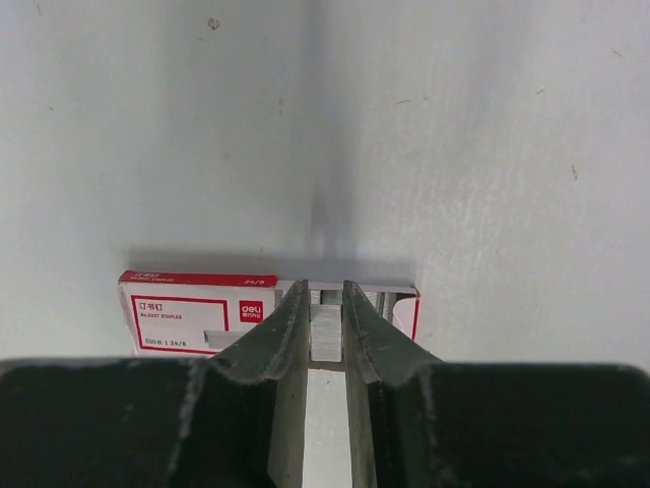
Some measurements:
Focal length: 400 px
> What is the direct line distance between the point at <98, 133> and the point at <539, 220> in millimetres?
Roughly 180 millimeters
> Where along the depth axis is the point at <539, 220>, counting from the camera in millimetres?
Roughly 157 millimeters
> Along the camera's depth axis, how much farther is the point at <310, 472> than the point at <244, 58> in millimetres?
Roughly 64 millimeters
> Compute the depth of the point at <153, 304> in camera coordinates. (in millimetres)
Roughly 169 millimeters
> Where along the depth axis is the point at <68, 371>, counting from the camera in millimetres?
Roughly 34 millimeters
